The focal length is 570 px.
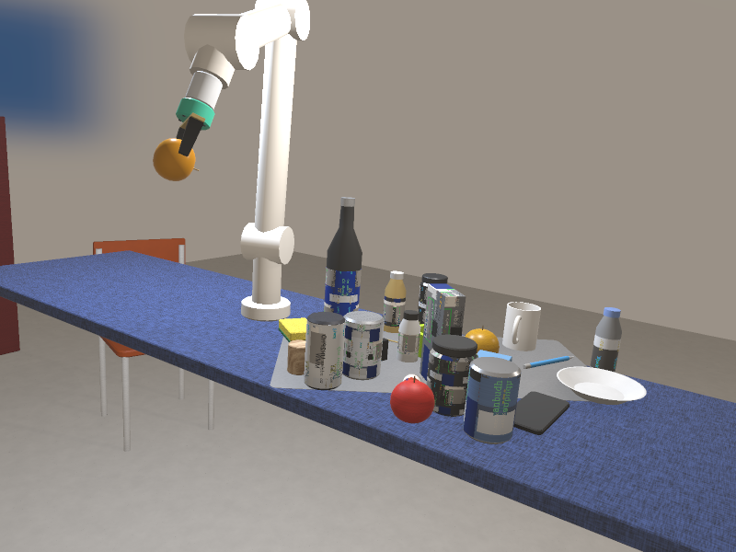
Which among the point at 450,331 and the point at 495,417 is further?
the point at 450,331

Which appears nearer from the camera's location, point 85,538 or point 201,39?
point 201,39

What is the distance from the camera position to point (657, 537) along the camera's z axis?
65.7cm

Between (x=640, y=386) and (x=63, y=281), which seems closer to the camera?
(x=640, y=386)

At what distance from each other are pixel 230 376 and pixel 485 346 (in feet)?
1.591

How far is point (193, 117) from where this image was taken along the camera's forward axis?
92.1 centimetres

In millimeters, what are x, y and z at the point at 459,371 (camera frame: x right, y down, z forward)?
(142, 148, 891)

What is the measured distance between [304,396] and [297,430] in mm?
1917

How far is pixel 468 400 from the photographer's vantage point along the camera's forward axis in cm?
84.5

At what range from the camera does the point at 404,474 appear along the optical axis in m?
2.458

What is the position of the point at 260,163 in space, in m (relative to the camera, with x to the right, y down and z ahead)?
(-0.241, -0.254, 1.291)

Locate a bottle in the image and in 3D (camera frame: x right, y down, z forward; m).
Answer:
[394,303], at (0.059, 0.061, 1.292)

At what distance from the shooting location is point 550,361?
1175 millimetres

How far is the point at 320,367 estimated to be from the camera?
3.157 ft

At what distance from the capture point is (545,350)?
1.259 m

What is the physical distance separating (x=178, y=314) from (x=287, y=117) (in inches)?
20.37

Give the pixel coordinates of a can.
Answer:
[324,350]

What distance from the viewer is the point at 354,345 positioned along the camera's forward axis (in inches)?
39.91

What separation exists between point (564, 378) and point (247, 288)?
903mm
